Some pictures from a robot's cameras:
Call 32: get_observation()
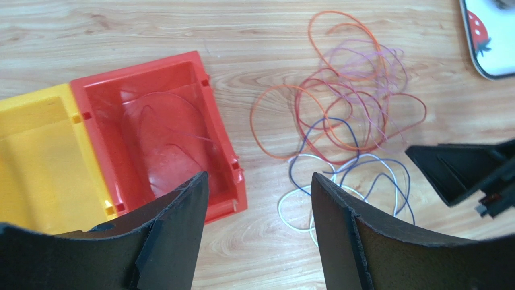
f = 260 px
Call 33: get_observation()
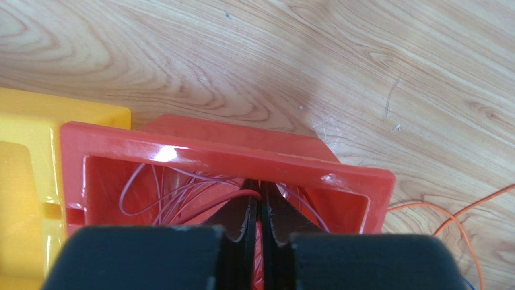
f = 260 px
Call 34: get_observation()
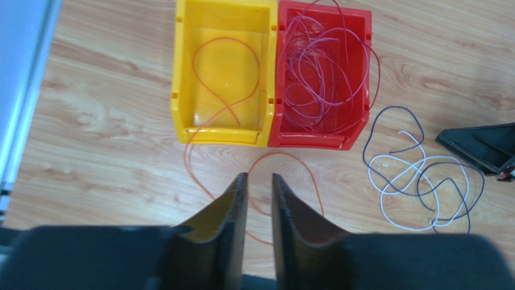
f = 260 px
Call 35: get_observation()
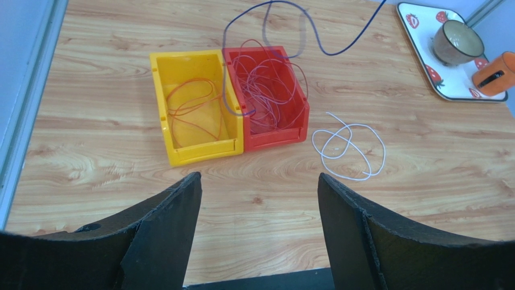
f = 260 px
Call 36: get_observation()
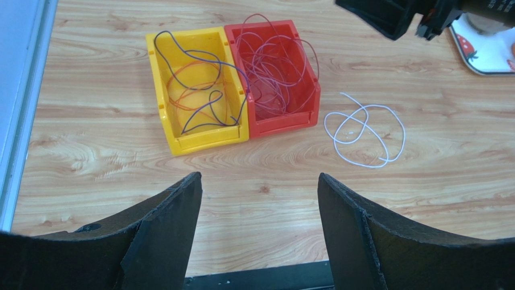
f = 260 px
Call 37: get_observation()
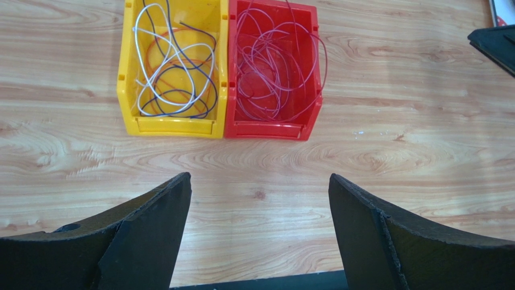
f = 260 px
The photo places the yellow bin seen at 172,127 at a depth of 0.326 m.
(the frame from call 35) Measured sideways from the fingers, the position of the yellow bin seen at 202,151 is 0.093 m to the left.
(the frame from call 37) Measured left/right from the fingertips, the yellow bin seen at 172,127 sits 0.111 m to the left.
